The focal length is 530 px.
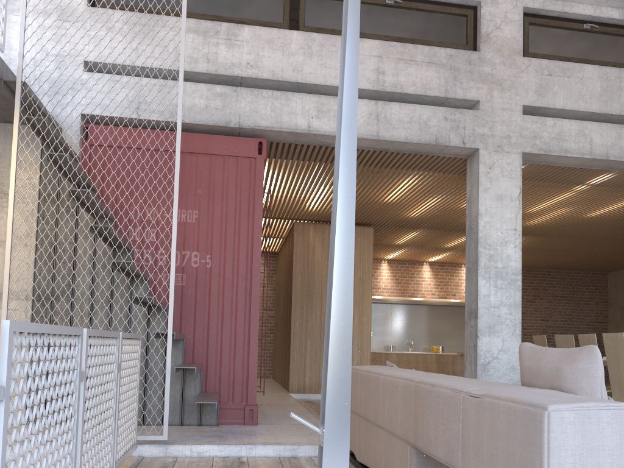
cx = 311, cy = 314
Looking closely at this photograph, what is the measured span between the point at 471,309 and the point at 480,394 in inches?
162

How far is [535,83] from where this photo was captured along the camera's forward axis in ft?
20.5

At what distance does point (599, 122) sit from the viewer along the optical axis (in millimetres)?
6331

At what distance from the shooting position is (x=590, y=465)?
171cm

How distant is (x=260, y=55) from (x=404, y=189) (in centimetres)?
290

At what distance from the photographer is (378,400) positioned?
359 cm

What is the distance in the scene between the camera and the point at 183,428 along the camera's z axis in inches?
208

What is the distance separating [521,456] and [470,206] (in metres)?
4.92

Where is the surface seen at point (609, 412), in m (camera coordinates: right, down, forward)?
(0.96, 0.32, 1.73)

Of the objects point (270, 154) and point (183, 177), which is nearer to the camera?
point (183, 177)

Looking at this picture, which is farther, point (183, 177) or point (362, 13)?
point (362, 13)

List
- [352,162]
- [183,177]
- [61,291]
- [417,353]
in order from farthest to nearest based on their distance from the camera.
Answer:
[417,353], [183,177], [61,291], [352,162]

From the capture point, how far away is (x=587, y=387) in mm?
2070

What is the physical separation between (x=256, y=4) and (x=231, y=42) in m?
0.58

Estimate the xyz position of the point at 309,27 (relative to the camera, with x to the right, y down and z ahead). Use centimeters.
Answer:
(-2, -319, 594)

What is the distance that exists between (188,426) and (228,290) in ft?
4.79

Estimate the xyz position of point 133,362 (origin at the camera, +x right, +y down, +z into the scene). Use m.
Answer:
(-1.39, 0.38, 4.17)

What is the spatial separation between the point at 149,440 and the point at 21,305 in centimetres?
200

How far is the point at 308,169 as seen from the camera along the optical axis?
22.9 feet

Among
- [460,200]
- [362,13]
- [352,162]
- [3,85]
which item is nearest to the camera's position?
[352,162]

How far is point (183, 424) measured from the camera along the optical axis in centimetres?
545

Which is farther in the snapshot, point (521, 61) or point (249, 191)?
point (521, 61)

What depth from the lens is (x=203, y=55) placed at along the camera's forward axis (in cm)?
568
